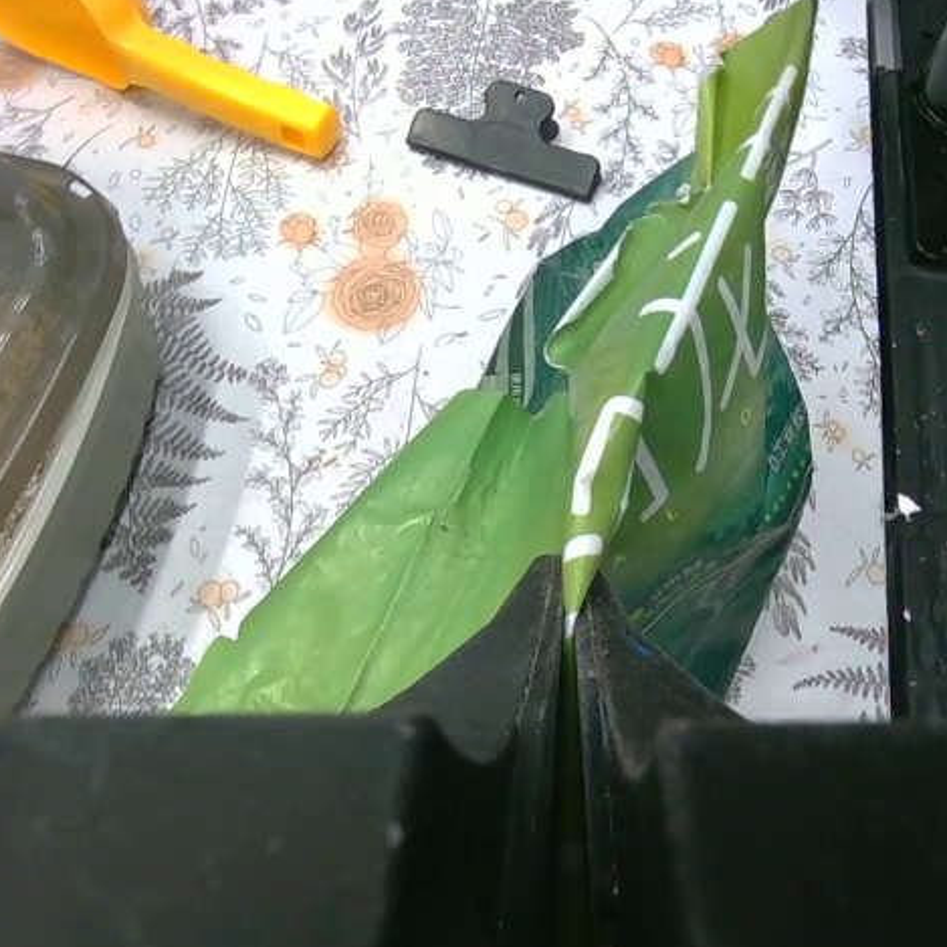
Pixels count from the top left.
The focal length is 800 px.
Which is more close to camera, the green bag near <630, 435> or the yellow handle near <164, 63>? the green bag
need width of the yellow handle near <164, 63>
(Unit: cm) roughly 2.5 centimeters
